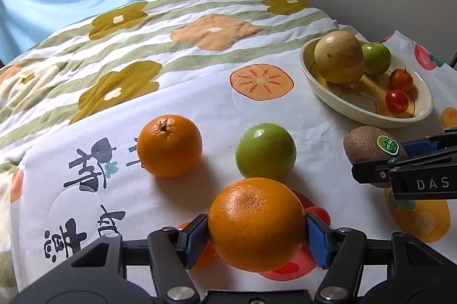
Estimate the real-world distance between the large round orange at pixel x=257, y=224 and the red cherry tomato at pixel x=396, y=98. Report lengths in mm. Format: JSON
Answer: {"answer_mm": 271}
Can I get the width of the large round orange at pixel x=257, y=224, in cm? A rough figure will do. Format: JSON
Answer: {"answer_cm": 5}
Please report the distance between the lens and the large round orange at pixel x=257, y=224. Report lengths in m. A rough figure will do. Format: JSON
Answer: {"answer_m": 0.12}
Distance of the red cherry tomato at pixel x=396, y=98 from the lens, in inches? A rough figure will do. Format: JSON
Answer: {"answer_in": 12}
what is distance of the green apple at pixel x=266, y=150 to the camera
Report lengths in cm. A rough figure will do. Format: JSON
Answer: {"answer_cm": 21}
